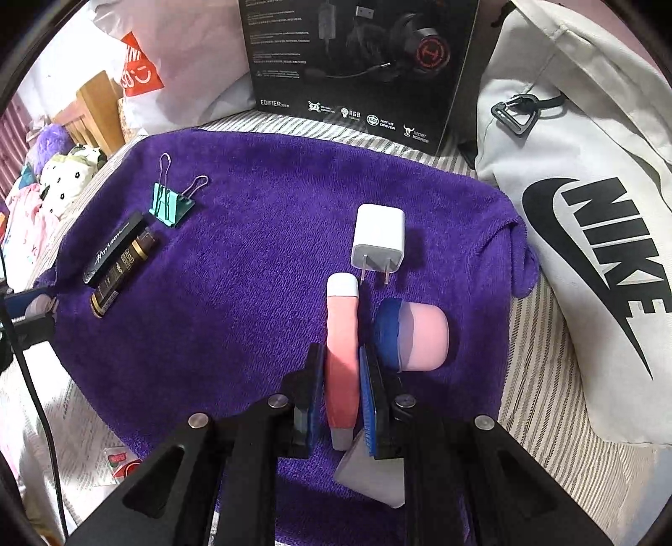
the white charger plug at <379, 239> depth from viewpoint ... 5.0 in
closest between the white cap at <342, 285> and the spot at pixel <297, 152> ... the white cap at <342, 285>
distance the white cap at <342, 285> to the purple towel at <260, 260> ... 2.2 in
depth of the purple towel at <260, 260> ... 5.9 in
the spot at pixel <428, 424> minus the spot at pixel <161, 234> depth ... -3.6 in
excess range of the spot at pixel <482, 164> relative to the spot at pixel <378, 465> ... 3.7 in
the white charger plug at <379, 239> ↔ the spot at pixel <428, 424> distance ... 3.5 in
